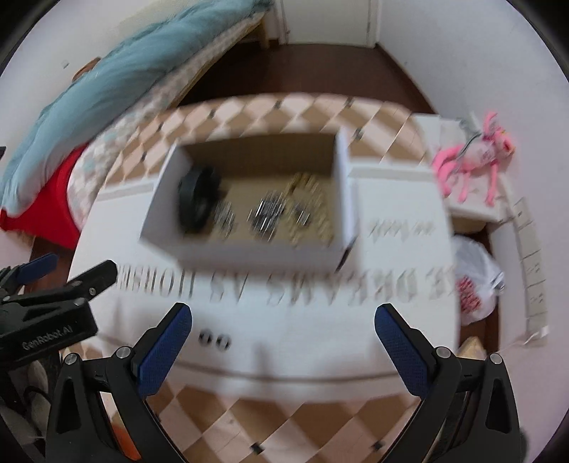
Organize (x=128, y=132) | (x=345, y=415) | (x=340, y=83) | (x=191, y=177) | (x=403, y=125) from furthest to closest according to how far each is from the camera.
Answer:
(x=340, y=83) → (x=128, y=132) → (x=403, y=125) → (x=191, y=177) → (x=345, y=415)

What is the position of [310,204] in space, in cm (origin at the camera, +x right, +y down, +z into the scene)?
(3.1, -4.2, 23.6)

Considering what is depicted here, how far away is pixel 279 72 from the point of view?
3.913ft

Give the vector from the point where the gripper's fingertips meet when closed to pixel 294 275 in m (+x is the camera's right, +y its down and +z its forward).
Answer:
(0.010, -0.004, 0.082)

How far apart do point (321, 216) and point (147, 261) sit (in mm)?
215

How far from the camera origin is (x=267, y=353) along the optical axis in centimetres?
18.5

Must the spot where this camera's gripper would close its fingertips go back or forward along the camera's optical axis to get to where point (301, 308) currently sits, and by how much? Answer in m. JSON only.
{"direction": "forward", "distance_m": 0.069}

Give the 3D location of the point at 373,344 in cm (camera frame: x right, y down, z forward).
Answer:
(8.5, 9.6, 17.7)

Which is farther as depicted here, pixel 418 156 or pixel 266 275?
pixel 418 156

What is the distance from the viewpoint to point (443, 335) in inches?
6.58

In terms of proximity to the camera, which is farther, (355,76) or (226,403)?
(355,76)

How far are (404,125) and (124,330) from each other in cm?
50.0

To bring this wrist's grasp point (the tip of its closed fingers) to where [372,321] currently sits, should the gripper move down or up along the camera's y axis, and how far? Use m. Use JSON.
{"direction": "down", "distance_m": 0.038}

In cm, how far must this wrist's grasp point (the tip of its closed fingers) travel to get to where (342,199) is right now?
9.4

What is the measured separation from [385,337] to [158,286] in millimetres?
233

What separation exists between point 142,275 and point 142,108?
18.93 inches

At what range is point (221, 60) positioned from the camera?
1.435 metres

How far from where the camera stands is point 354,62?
122.1 cm

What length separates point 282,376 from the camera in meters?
0.175

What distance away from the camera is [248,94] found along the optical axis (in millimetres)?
1100

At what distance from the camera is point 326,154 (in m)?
0.216

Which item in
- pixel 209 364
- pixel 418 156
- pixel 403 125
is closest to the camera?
pixel 209 364

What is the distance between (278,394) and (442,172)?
662 millimetres

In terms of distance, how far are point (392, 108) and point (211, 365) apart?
0.458 metres

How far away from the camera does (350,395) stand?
0.526ft

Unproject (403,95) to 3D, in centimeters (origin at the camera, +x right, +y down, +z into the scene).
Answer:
(77.1, -93.6, 101.1)

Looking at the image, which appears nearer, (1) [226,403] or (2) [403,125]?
(1) [226,403]
